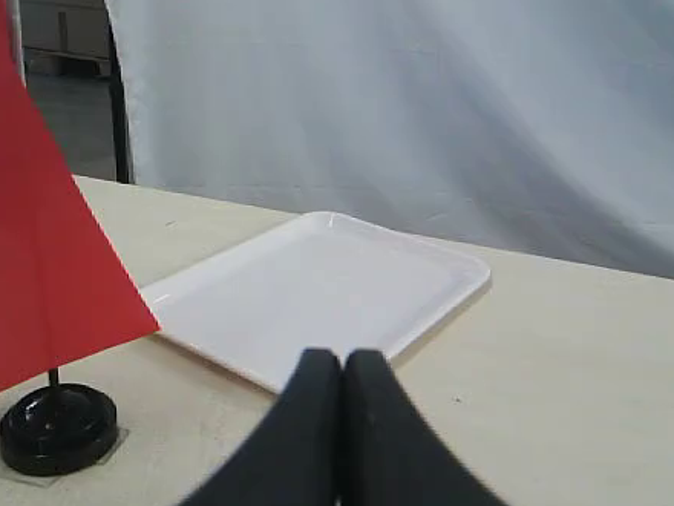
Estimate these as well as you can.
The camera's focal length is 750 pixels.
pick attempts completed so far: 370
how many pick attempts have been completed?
370 attempts
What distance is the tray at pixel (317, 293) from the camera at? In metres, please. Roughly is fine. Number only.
0.60
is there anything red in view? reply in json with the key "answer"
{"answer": "yes"}
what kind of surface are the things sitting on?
a pale, cream-coloured tabletop
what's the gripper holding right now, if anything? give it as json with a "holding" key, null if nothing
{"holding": null}
